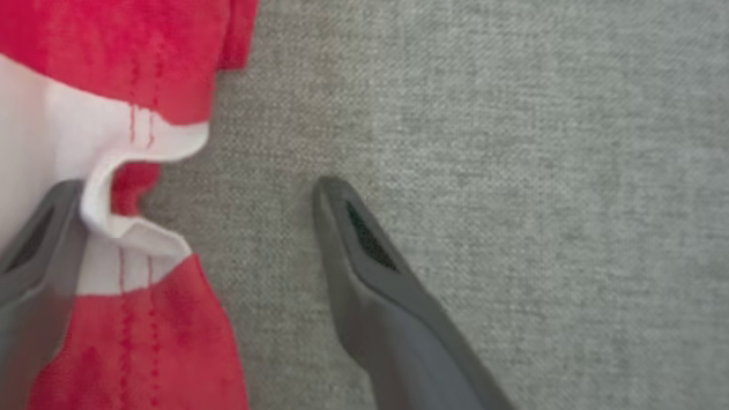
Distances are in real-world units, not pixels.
point-to-point distance the spot at x=681, y=296–the spot at x=507, y=90	2 inches.
the spot at x=656, y=312 camera range	4 inches.
the spot at x=56, y=144 → the spot at x=523, y=58 length	3 inches.
depth to the spot at x=471, y=284	4 inches.
farther from viewpoint the spot at x=681, y=296 vs the spot at x=56, y=144	The spot at x=681, y=296.
the spot at x=507, y=90 depth (from camera)	4 inches.
